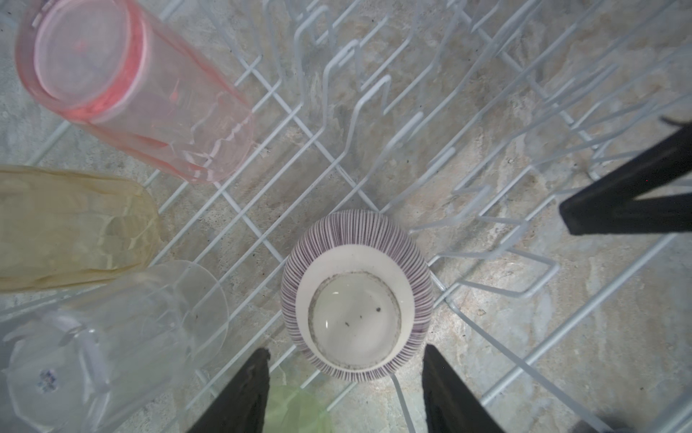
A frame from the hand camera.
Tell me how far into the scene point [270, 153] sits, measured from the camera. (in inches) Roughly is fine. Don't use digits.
nine inches
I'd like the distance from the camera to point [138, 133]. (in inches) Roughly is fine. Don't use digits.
five inches
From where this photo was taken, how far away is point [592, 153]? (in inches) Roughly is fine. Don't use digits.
eight inches
